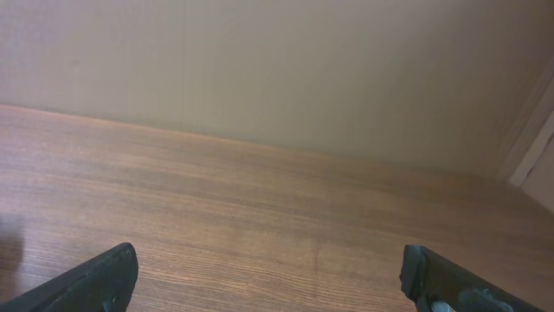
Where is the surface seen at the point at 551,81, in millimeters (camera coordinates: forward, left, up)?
(546, -543, 143)

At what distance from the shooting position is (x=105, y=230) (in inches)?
13.28

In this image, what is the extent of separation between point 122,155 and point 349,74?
459 mm

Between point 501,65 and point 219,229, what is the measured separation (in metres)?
0.605

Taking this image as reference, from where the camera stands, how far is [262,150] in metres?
0.599

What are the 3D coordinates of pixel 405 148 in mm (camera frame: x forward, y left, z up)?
(628, -295, 15)

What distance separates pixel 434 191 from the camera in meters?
0.543

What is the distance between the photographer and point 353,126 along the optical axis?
61.5 cm

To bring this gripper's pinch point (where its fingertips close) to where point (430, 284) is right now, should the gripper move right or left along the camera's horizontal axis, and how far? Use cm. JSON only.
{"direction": "right", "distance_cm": 4.5}

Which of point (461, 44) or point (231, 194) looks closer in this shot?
point (231, 194)

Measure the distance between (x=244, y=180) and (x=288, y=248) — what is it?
0.162 m

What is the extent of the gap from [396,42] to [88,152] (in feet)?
1.974

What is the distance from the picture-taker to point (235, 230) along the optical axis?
37.2 cm

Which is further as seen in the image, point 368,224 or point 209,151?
point 209,151

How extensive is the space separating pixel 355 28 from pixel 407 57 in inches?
4.67

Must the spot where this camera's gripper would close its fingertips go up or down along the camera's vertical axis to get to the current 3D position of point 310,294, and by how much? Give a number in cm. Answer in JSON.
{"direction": "down", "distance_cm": 11.4}

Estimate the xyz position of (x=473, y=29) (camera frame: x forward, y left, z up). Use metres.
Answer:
(0.515, -0.369, 0.234)

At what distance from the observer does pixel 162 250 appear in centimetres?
32.4

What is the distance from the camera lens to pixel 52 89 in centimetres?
61.6

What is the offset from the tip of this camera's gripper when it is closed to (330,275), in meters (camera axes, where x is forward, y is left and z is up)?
(0.232, -0.065, -0.105)

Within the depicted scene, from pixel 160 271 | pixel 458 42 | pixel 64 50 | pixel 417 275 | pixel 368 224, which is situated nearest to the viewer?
pixel 417 275

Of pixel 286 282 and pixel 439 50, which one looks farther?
pixel 439 50

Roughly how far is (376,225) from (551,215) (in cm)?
38.1

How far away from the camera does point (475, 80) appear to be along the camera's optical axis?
21.84 inches

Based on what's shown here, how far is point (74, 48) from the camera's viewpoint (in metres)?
0.574

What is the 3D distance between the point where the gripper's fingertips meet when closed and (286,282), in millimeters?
240

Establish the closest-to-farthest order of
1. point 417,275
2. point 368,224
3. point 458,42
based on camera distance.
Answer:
point 417,275 < point 368,224 < point 458,42
